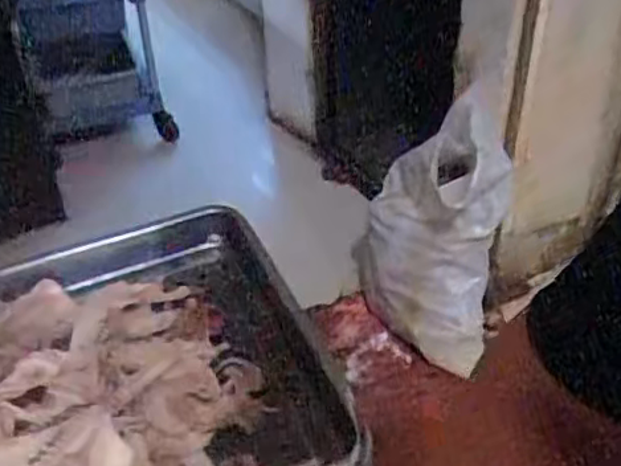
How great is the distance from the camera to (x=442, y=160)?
1.517m

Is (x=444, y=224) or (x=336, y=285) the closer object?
(x=444, y=224)

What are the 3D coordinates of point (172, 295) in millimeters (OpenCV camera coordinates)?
(-149, 68, 807)

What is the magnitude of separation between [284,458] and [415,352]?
1.071 meters

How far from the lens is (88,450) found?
603 mm

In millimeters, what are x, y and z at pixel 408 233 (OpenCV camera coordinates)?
(213, 1, 1638)

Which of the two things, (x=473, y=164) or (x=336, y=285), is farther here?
(x=336, y=285)

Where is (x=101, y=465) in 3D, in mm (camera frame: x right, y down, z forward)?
(-168, 187, 599)

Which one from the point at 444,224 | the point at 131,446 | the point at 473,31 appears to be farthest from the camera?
the point at 444,224

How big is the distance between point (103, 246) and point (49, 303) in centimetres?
10.0

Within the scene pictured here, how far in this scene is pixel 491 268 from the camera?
5.831ft

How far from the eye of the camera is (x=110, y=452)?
0.608 metres

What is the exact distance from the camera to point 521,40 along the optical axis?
1465 millimetres

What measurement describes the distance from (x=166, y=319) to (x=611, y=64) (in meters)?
1.365

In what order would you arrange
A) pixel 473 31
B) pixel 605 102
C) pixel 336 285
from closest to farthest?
pixel 473 31, pixel 605 102, pixel 336 285

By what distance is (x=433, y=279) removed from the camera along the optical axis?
5.392 feet

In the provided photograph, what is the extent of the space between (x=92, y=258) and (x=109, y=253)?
22 mm

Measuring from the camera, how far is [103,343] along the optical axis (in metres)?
0.722

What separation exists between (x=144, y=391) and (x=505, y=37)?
1.056 meters

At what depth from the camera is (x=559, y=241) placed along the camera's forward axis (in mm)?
1902

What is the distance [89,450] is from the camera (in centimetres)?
60.2

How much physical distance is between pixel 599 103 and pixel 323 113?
653mm

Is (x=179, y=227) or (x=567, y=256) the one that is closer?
(x=179, y=227)
